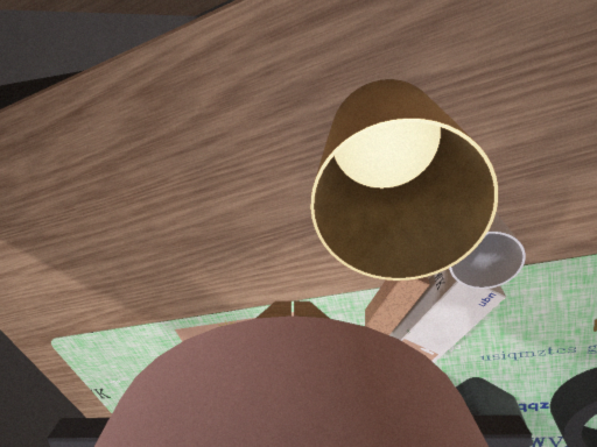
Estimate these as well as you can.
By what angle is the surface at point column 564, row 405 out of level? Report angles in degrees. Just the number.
90
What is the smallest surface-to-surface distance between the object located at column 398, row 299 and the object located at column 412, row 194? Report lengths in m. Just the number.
0.06
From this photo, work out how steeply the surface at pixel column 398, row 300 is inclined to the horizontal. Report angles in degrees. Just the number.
0
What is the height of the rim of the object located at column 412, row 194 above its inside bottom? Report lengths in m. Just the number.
0.09
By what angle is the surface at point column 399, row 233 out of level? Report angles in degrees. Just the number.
90
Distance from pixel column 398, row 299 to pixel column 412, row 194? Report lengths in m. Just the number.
0.08
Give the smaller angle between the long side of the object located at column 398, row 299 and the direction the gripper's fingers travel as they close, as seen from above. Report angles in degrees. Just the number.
69
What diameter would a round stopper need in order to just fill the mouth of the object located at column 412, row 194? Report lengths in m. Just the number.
0.06
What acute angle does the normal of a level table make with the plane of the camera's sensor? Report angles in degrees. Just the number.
59
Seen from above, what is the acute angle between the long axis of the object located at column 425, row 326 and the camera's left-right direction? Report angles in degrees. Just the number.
65
